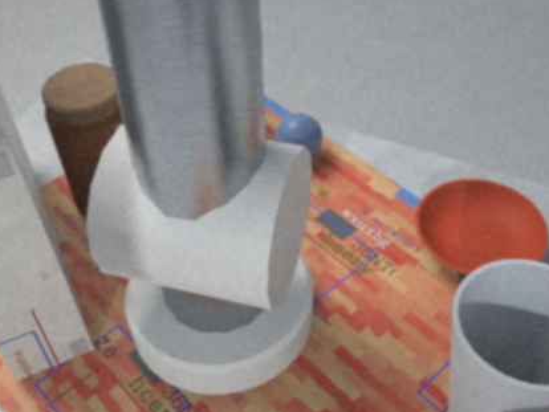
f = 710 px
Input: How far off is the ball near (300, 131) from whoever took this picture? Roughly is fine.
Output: approximately 60 centimeters
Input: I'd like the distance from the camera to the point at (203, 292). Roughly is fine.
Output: approximately 42 centimeters
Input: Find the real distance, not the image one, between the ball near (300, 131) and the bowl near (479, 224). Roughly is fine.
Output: approximately 17 centimeters
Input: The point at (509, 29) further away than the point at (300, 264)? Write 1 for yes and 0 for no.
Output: 1
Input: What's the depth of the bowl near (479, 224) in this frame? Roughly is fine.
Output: approximately 57 centimeters
